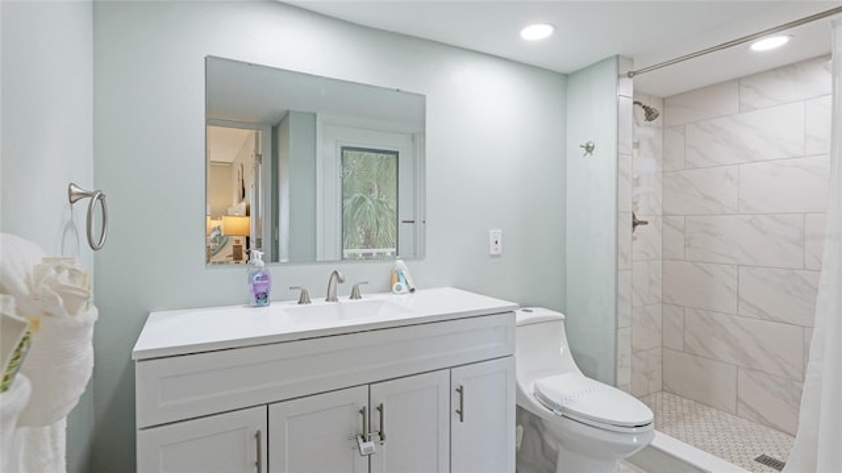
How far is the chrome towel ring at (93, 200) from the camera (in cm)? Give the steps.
Endpoints: (70, 182), (101, 249)
Actual size ≈ 20.3 cm
Size in pixels = √((101 − 70)² + (249 − 182)²) = 74 px
Focal length ≈ 420 px
Depth = focal length × actual size / size in pixels = 420 × 20.3 / 74 = 115.2 cm
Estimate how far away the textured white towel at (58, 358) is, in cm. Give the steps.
Endpoints: (93, 305), (20, 426)
Actual size ≈ 17.3 cm
Size in pixels = √((93 − 20)² + (426 − 305)²) = 141 px
Depth = focal length × actual size / size in pixels = 420 × 17.3 / 141 = 51.5 cm
